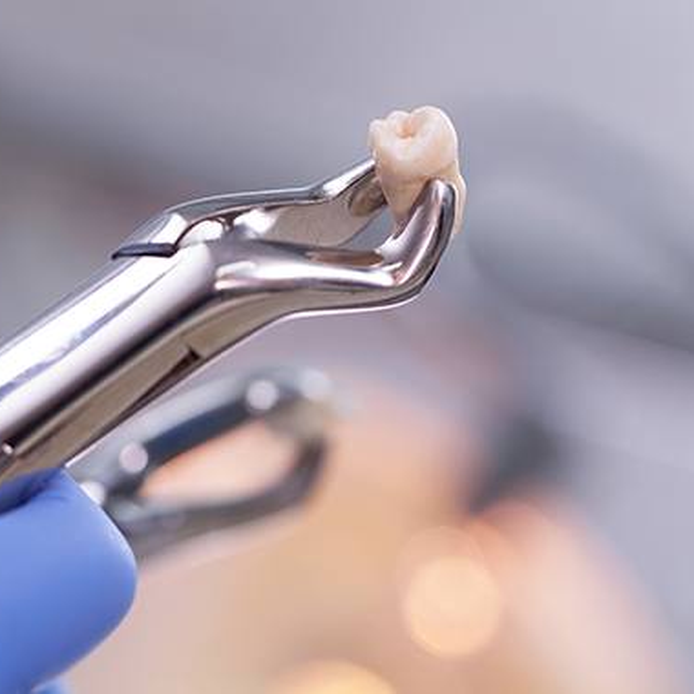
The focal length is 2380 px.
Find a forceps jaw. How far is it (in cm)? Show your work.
Position in the image: (322, 274)
Endpoints: (187, 329), (452, 231)
Apparent size = sqrt((452 - 187)^2 + (329 - 231)^2) = 283 px
Physical size ≈ 3.6 cm
Depth = focal length * physical size / apparent size = 2380 * 3.6 / 283 = 30.3 cm
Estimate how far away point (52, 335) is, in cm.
30.2
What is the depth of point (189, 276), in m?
0.302
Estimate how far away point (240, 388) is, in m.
0.441
